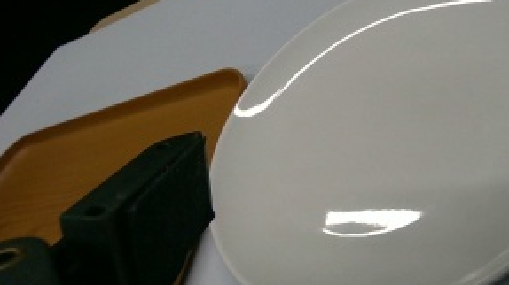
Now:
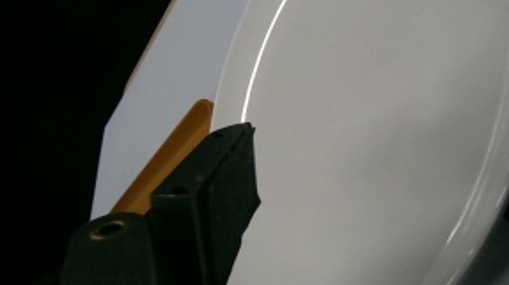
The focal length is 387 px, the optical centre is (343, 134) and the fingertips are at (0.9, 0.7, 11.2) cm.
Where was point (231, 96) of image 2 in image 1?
[265, 83]
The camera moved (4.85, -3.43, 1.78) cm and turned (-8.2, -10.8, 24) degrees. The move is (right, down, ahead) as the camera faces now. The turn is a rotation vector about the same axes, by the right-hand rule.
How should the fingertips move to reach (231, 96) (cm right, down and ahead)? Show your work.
Match in image 1: (265, 83)
Lens distortion: small
Without the rotation = (265, 83) rotated by (8.2, 10.8, -24) degrees = (311, 50)
Parallax in x = 311 − 231 = 80 px
Pixels from centre = 311 − 343 = -32 px
Depth = (focal length × move right − pixels from centre × move ahead) / parallax = (387 × 4.85 − (-32) × 1.78) / 80 = (1876.95 − (-56.96)) / 80 = 1933.91 / 80 = 24.2 cm
Right of the camera = (x − centre x) × depth / focal length = (231 − 343) × 24.2 / 387 = -7.0 cm
Down from the camera = (y − centre y) × depth / focal length = (96 − 134) × 24.2 / 387 = -2.4 cm
From the fingertips = (right, down, depth) − fingertips = (-7.0, -2.4, 24.2) − (0.9, 0.7, 11.2) = (-7.9, -3.1, 13.0) cm
Between the fingers? no
